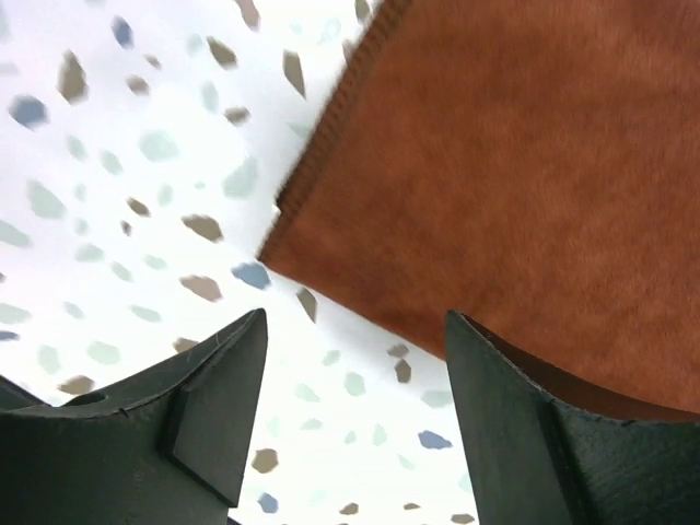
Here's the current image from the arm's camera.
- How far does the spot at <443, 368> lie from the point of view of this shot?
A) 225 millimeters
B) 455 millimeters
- A
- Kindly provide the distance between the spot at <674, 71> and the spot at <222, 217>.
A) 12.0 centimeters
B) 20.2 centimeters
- B
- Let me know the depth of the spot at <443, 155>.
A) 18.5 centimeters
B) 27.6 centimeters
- A
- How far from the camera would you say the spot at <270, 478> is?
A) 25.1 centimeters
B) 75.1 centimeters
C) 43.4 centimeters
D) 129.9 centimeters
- A
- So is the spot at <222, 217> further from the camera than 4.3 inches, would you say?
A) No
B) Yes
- B
